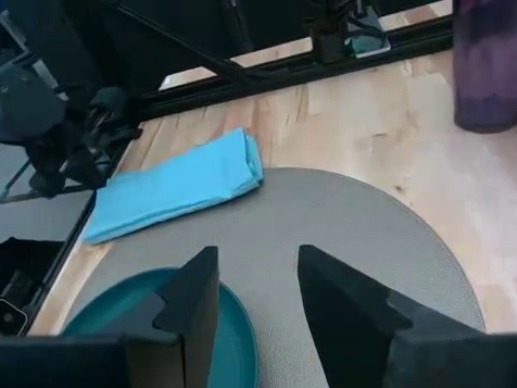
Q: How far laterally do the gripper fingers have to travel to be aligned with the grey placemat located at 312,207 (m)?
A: I'd say 0.086 meters to the right.
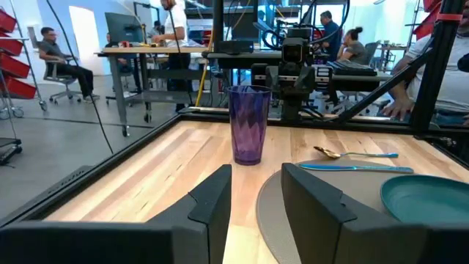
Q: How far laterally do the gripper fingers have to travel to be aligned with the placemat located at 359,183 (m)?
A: I'd say 0.220 meters to the right.
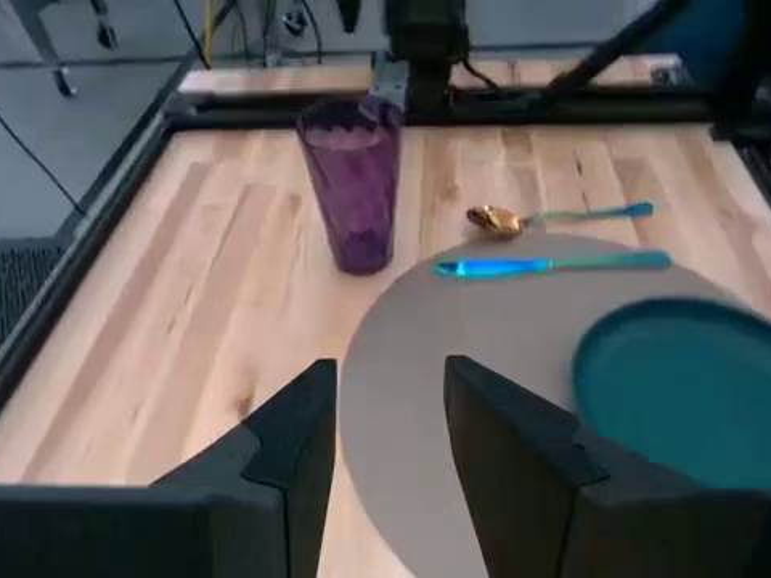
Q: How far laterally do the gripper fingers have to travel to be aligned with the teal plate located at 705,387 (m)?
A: I'd say 0.275 meters to the right.
